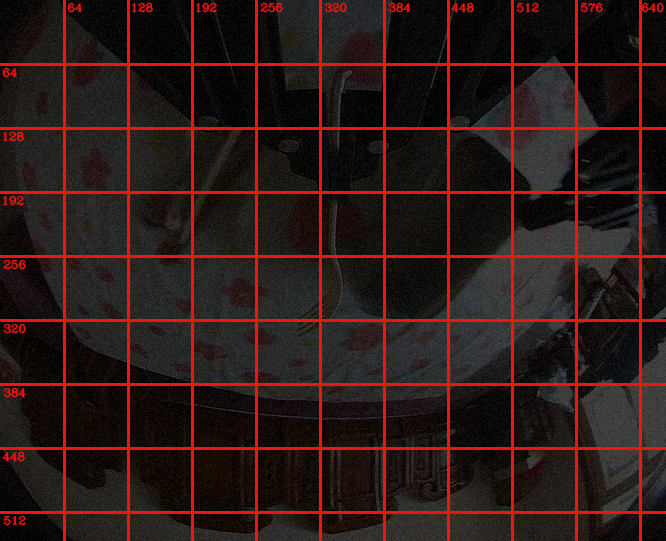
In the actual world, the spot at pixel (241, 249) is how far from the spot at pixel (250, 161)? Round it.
Approximately 11 centimetres.

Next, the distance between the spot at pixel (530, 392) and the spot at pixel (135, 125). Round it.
Approximately 205 centimetres.

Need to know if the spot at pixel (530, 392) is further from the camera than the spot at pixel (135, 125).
Yes.

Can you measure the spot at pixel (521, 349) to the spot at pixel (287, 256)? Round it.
Approximately 78 centimetres.

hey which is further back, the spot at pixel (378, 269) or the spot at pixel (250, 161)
The spot at pixel (378, 269).

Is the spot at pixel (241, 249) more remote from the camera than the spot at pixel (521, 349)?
No.

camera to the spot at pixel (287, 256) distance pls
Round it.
Approximately 28 centimetres.

